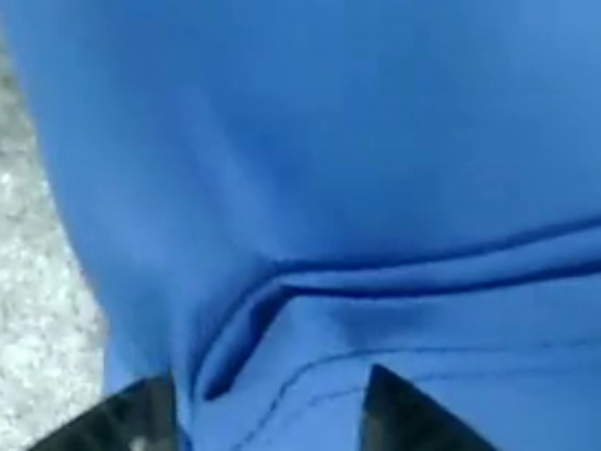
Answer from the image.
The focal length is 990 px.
Which one is closer up, the blue shirt @ <459, 36> or the surface at <27, 337>? -> blue shirt @ <459, 36>
am i right that the surface at <263, 322> is further from camera than the surface at <12, 383>
(Y/N) -> N
So how far away from us is the surface at <157, 410> in this picture? [millimetres] Number only. -> 123
I'd like the distance from the camera to the surface at <36, 40>. [millimetres] Number only. -> 128
Length of the straight line joining the blue shirt @ <459, 36> and the surface at <263, 322>? [millimetres] Number only. -> 46
